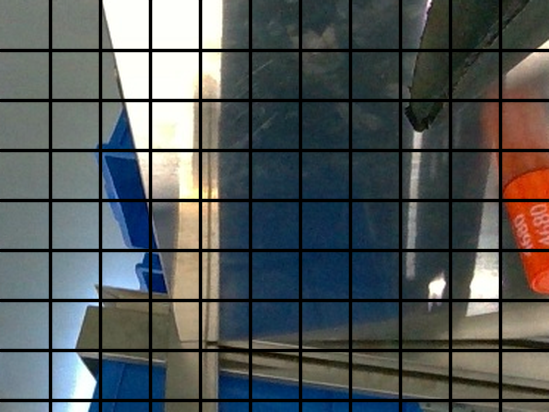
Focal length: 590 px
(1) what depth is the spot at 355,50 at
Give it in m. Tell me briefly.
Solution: Roughly 0.359 metres.
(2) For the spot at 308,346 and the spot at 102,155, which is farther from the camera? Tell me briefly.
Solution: It's the spot at 102,155.
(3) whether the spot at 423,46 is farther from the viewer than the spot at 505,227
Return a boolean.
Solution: false
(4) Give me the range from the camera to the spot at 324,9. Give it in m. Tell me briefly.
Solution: Roughly 0.333 metres from the viewpoint.
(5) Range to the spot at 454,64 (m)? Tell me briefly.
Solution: It's roughly 0.091 metres from the lens.
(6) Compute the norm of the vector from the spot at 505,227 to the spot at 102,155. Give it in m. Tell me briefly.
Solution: I'd say 0.743 metres.
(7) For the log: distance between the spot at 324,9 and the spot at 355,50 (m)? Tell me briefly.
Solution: It's about 0.036 metres.
